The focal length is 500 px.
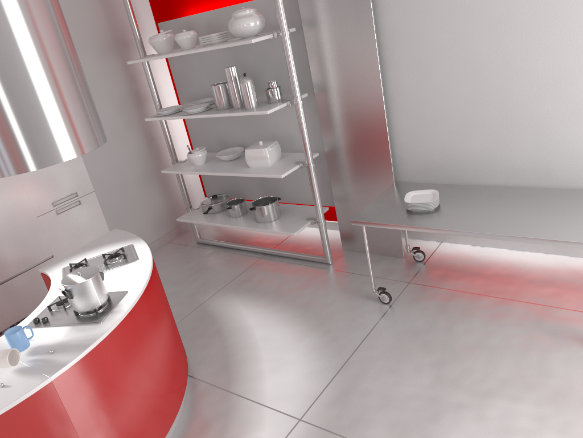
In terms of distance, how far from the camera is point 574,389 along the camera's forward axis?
2.65 metres

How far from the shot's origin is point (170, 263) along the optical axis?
5091mm

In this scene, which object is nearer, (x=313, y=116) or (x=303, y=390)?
(x=303, y=390)

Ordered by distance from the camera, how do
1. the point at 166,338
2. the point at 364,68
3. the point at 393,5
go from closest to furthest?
the point at 166,338, the point at 393,5, the point at 364,68

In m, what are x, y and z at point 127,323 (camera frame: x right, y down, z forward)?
(-0.83, 0.52, 2.55)

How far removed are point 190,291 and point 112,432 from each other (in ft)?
6.77

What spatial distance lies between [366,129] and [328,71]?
0.54m

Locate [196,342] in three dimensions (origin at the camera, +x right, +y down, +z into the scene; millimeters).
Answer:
(-704, 910, 3727)

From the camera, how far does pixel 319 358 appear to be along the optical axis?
3283mm

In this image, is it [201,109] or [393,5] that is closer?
[393,5]

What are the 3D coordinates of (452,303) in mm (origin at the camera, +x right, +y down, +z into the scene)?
(1131, 589, 3539)

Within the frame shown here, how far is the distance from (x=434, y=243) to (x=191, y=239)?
8.58 ft

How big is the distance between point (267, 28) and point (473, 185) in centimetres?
206

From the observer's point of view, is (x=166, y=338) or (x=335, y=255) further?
(x=335, y=255)

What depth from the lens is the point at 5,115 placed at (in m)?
2.23

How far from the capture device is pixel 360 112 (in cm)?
388

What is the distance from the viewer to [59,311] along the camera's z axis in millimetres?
2679

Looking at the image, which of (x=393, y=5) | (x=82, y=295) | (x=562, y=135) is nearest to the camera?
(x=82, y=295)

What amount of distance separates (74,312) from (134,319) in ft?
1.00

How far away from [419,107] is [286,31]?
3.65ft

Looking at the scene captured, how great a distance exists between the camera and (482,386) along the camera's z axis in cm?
279

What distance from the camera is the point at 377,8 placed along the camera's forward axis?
3.53m

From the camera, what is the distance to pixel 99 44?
4789 mm
